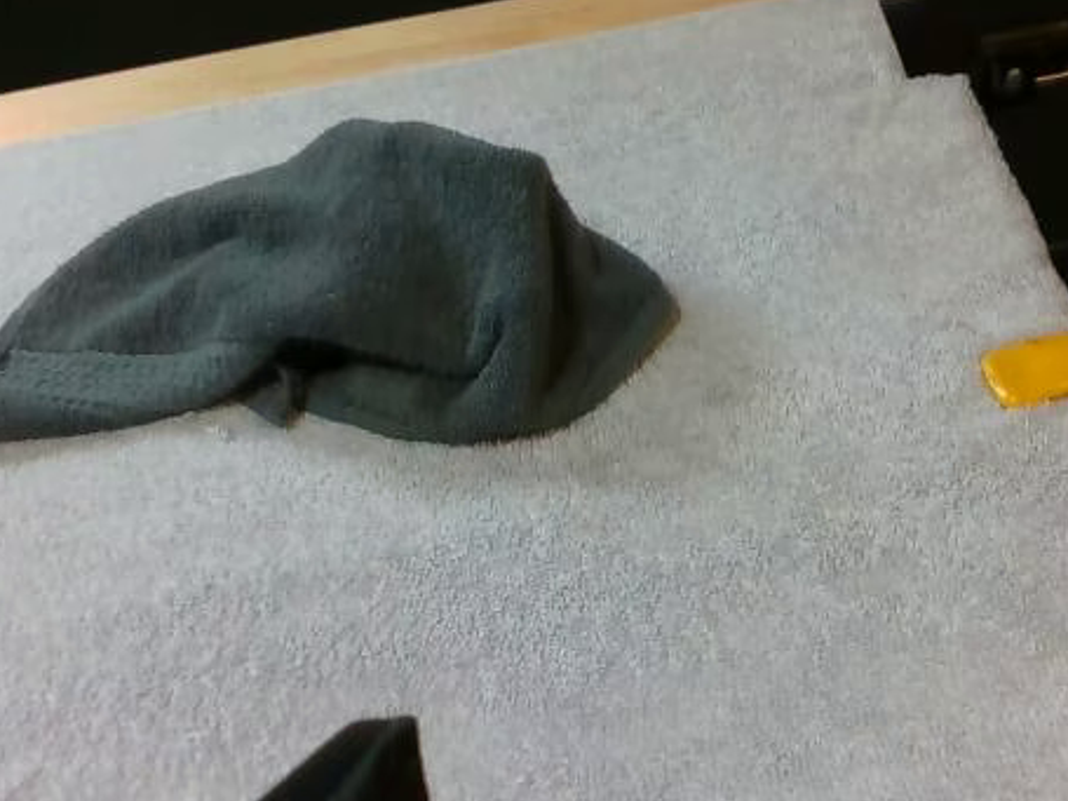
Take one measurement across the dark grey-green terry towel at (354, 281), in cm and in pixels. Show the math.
Physical span ≈ 21.9 cm
Edges: (48, 281), (658, 281)
Span in pixels = 658 − 48 = 610 px
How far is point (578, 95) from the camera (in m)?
0.581
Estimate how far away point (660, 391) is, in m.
0.468
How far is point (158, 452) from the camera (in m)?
0.477
